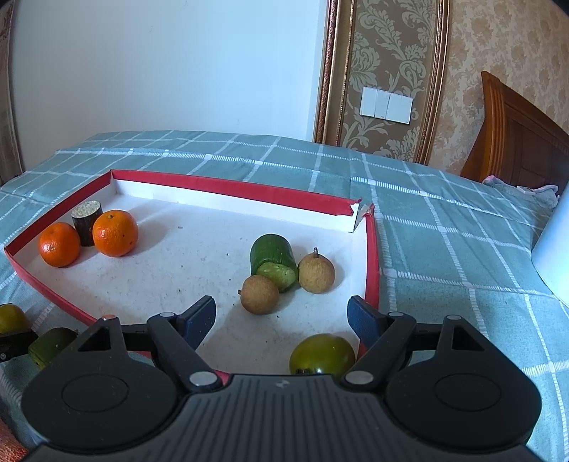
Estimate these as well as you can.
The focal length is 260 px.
<question>What's the extra depth of the spot at (165,161) beyond the spot at (434,291)?</question>
<answer>around 20.2 centimetres</answer>
<question>What is the Euclidean distance between the spot at (322,286) and the spot at (506,186)?</question>
<answer>around 97.6 centimetres</answer>
<question>Quick one: the spot at (302,110) nearer the lens than the spot at (322,286)? (Y/N)</question>
<answer>N</answer>
<question>Tell me the distance between the camera and the spot at (506,186).</question>
<answer>around 70.5 centimetres</answer>
<question>Depth to the spot at (418,402), please.</question>
<answer>around 4.4 centimetres</answer>
<question>Quick one: depth of the spot at (170,89)?</question>
<answer>around 69.1 centimetres</answer>
